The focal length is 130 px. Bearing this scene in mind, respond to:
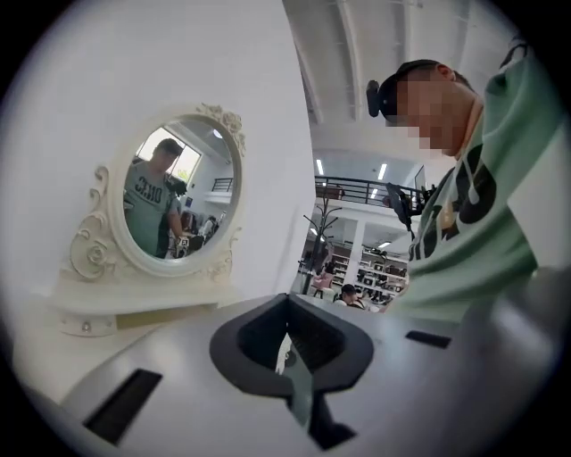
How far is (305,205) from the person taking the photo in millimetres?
1777

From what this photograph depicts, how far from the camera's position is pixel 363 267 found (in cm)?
342.7

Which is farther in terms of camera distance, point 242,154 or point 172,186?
point 242,154

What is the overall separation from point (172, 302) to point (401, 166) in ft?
24.310

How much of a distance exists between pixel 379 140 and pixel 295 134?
540.4 centimetres

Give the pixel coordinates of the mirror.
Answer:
(175, 192)

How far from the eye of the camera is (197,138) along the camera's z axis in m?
0.424

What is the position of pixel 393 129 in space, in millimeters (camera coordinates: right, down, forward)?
(4059, -3769, 3617)

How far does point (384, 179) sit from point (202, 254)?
717.9 cm

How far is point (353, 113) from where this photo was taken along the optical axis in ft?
12.407

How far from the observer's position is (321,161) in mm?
5530

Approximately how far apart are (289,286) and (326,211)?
116.3cm

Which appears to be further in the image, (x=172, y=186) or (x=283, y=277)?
(x=283, y=277)

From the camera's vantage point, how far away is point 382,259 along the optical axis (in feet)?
10.958

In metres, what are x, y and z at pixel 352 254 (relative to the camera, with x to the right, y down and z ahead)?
(1.813, 0.710, 3.410)

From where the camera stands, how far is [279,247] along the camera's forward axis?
1.256 metres

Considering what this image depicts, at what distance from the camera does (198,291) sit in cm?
48.8

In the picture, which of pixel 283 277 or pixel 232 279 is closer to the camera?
pixel 232 279
